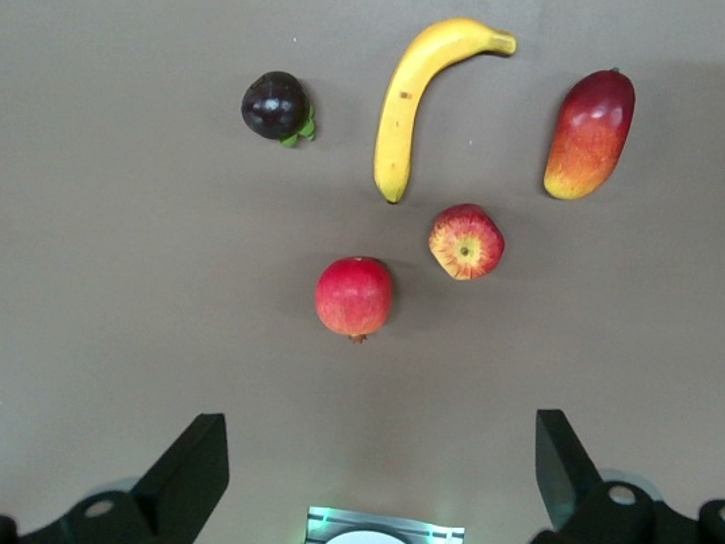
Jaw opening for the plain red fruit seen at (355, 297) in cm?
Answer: 7.5 cm
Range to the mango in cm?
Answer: 44.9 cm
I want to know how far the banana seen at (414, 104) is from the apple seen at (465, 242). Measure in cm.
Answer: 13.3 cm
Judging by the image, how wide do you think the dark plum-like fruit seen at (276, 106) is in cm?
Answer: 6.2 cm
